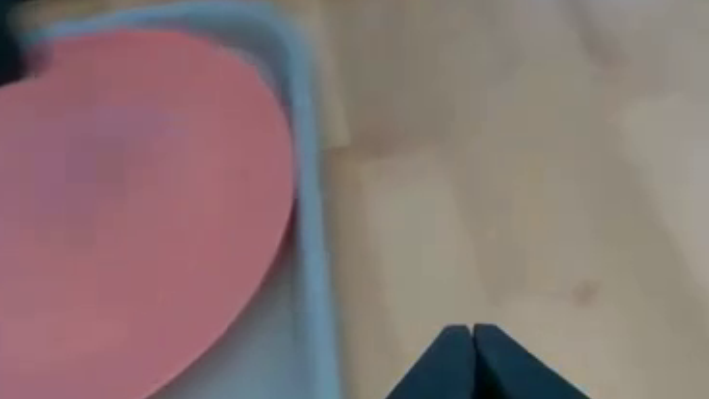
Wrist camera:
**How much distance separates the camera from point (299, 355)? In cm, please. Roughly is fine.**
28 cm

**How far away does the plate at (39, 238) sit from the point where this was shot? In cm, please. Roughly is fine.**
34 cm

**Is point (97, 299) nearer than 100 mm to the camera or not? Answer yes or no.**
no

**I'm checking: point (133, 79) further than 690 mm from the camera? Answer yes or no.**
no

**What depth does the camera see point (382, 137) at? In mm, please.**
354 mm

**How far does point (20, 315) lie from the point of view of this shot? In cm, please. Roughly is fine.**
31 cm

